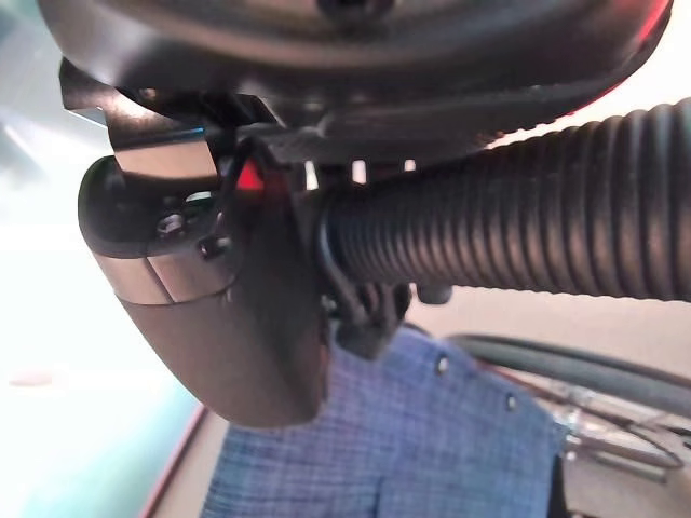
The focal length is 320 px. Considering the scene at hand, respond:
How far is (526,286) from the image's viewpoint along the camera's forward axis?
66 millimetres

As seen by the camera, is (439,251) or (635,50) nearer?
(635,50)

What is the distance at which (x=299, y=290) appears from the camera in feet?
0.269

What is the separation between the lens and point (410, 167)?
0.082 m

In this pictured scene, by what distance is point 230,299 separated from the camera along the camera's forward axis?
0.067 metres

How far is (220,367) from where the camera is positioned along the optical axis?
0.079 meters

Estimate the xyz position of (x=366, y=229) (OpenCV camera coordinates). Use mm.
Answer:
(5, -10, 78)

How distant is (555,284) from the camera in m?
0.062

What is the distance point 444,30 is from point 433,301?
9.1cm

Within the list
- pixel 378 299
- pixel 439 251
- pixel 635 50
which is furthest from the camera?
pixel 378 299

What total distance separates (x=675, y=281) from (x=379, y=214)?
0.053m

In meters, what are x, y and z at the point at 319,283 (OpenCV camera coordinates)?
(-0.007, 0.004, 0.089)

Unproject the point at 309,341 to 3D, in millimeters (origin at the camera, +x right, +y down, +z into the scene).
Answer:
(-10, 20, 90)

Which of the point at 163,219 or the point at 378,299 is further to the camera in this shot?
the point at 378,299

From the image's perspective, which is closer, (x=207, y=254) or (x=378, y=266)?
(x=207, y=254)

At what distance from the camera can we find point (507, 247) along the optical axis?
0.063 m

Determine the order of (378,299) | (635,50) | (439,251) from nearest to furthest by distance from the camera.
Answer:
(635,50)
(439,251)
(378,299)

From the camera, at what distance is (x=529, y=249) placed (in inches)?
2.40

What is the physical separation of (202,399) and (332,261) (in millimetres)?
51

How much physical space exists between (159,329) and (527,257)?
0.250 ft

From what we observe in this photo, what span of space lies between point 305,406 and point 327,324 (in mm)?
25

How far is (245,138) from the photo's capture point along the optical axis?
0.064 metres

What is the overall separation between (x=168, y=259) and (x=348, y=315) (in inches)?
2.29
